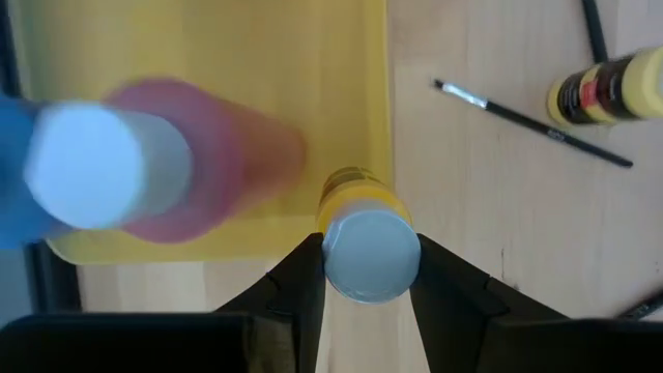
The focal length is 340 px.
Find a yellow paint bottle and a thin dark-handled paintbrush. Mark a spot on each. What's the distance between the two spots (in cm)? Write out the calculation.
Yellow paint bottle: pixel (611, 93), depth: about 16.3 cm
Thin dark-handled paintbrush: pixel (480, 102), depth: about 21.9 cm
Offset in the image plane: about 4.2 cm
Depth offset = 21.9 - 16.3 = 5.6 cm
Total distance = sqrt(offset in the image plane^2 + depth offset^2) = sqrt(4.2^2 + 5.6^2) = 7.0 cm
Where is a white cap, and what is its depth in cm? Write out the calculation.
Location: (109, 167)
Opposite edges: (96, 228), (121, 110)
Apparent span = sqrt((121 - 96)^2 + (228 - 110)^2) = 121 px
True span: about 2.6 cm
Depth = focal length * true span / apparent span = 340 * 2.6 / 121 = 7.3 cm
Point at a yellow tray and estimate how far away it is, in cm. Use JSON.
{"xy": [286, 56], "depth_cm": 22.5}
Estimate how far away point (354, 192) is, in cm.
11.2
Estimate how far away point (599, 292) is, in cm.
23.1
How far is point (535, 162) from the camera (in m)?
0.224
